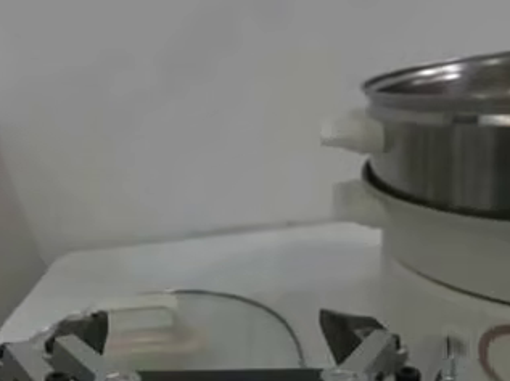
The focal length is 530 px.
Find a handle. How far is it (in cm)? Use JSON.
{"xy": [353, 132], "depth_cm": 39.0}
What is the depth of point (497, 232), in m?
0.30
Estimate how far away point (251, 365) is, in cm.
45.4
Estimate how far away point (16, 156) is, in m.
0.77
